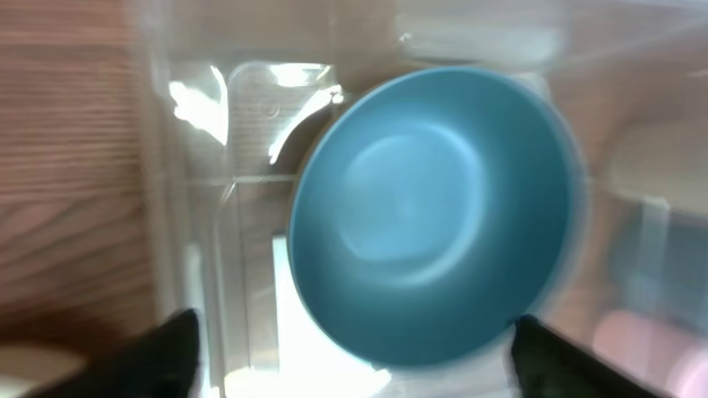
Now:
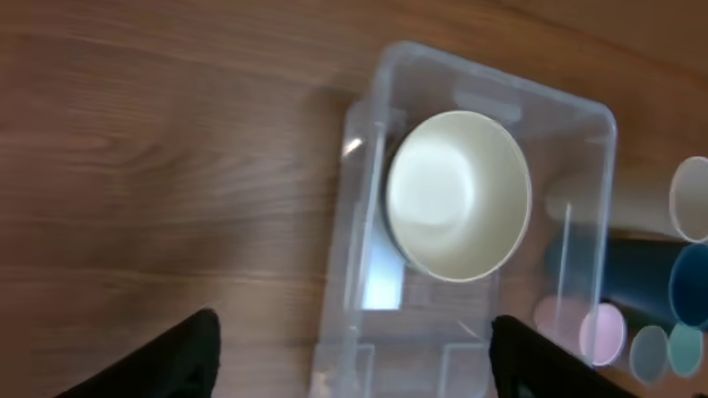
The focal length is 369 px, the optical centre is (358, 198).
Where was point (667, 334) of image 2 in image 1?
out of view
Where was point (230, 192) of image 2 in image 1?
[59, 263]
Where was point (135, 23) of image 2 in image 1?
out of view
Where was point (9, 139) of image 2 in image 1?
out of view
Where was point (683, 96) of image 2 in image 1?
out of view
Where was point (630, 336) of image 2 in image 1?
out of view
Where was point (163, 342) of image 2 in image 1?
on the gripper
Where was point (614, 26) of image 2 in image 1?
out of view
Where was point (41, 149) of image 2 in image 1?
out of view
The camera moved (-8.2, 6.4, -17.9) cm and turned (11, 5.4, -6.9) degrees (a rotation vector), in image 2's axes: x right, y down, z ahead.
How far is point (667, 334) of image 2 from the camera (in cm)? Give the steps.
Same point in image 1: out of view, so can't triangulate
Estimated depth ~ 49.8 cm
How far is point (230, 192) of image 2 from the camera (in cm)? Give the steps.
Same point in image 1: (59, 263)
Lens distortion: small
With the camera's turn undone = (59, 263) rotated by (-11, -5.4, 6.9) degrees = (-31, 304)
Shift in x = -31 - 230 = -261 px
Pixels from centre = -31 - 358 = -389 px
Depth = (focal length * move right - pixels from centre * move ahead) / shift = (369 * (-8.2) - (-389) * (-17.9)) / (-261) = (-3025.8 - 6963.1) / (-261) = -9988.9 / (-261) = 38.3 cm
